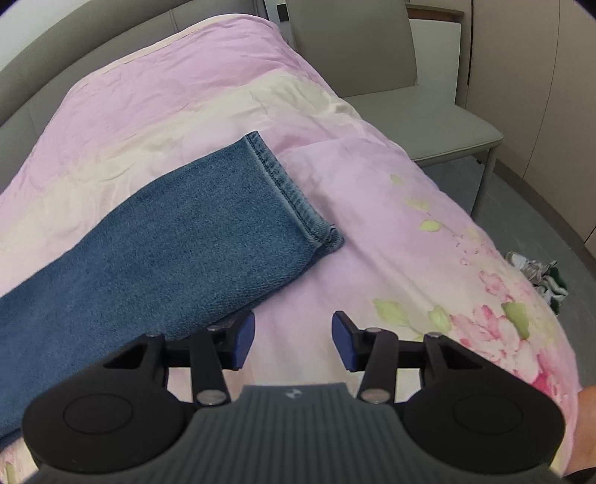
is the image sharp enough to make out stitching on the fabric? yes, reasonably sharp
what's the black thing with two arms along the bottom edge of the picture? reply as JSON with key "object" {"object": "gripper"}
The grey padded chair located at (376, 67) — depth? The camera is 28 inches from the grey padded chair located at (376, 67).
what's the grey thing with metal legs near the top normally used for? sitting on
